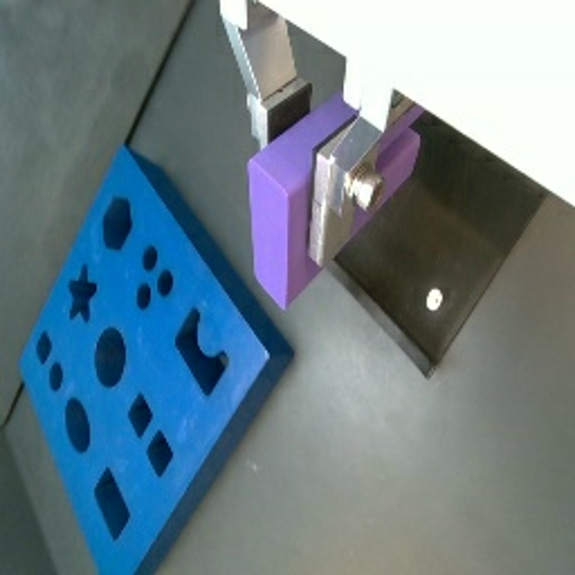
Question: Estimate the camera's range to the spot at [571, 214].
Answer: 0.228 m

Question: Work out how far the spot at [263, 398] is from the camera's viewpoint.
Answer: 0.306 m

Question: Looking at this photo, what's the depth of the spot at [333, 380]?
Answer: 0.288 m

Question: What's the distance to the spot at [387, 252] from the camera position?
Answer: 0.270 m

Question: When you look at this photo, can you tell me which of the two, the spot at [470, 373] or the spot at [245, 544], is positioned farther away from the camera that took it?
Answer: the spot at [245, 544]

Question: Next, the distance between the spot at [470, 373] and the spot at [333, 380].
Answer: 0.100 m

